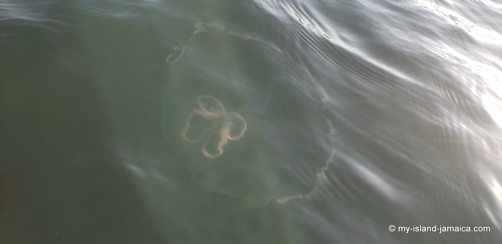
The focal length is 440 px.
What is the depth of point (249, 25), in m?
0.709
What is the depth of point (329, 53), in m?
0.727
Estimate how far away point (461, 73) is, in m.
0.744
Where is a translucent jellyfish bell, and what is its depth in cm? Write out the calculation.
Position in the image: (246, 116)
Endpoints: (184, 46), (311, 191)
Size in pixels = sqrt((311 - 184)^2 + (191 - 46)^2) = 193 px
Actual size ≈ 25.0 cm
Distance from the camera = focal length * actual size / size in pixels = 440 * 25.0 / 193 = 57.0 cm
